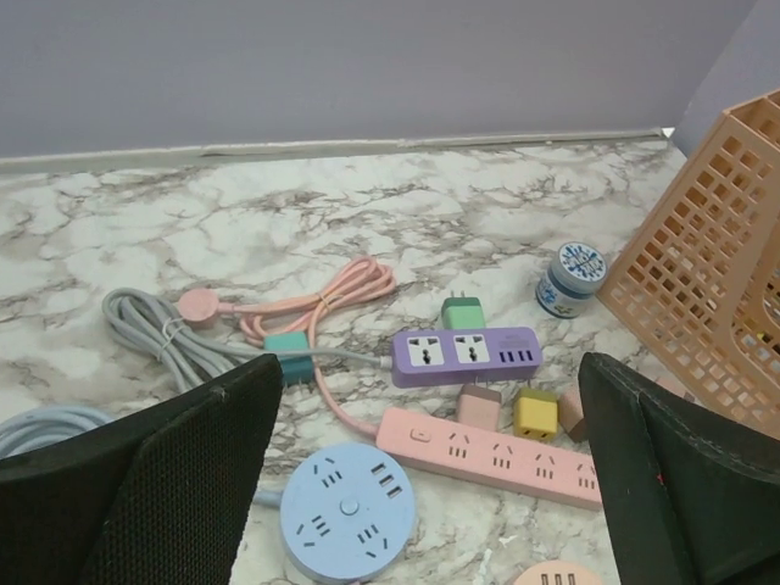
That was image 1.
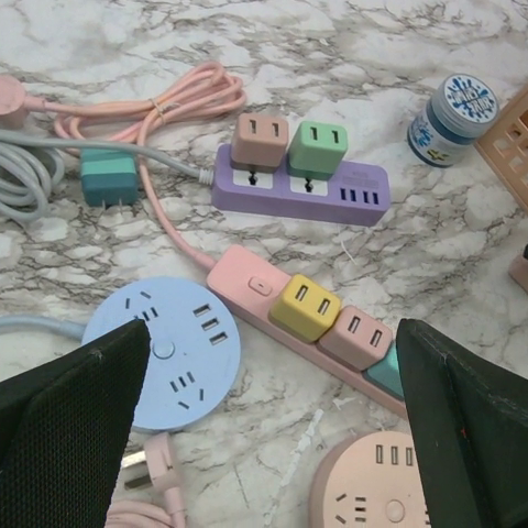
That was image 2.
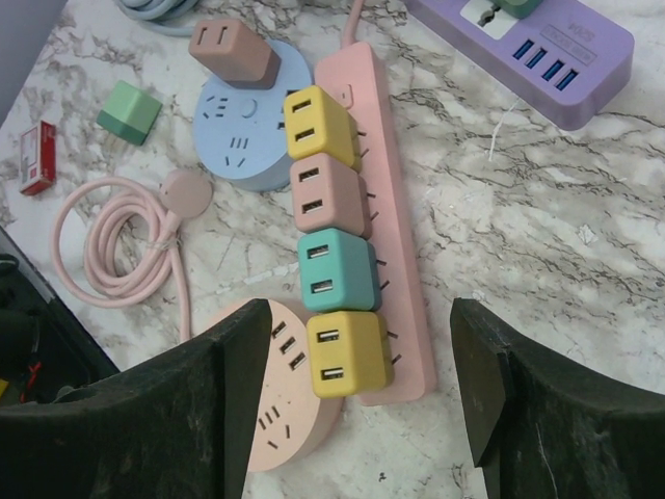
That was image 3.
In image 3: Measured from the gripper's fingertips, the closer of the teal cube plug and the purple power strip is the purple power strip.
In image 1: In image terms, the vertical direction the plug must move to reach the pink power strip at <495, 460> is down.
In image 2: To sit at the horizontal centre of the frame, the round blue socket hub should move right.
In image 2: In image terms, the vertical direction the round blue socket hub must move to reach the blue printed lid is up.
